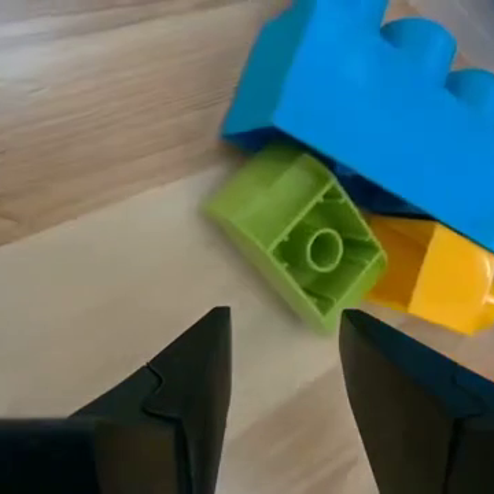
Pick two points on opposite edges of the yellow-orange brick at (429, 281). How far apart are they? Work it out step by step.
Actual span ≈ 3.1 cm
Endpoints: (417, 317), (447, 229)
Span in pixels = √((447 − 417)² + (317 − 229)²) = 93 px
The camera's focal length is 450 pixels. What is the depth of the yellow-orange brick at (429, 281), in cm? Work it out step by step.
Depth = focal length × actual span / span in pixels = 450 × 3.1 / 93 = 15.0 cm
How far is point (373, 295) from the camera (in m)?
0.157
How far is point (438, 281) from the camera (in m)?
0.148
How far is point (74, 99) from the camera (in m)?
0.118
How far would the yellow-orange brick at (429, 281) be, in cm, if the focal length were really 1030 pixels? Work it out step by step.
Depth = focal length × actual span / span in pixels = 1030 × 3.1 / 93 = 34.3 cm
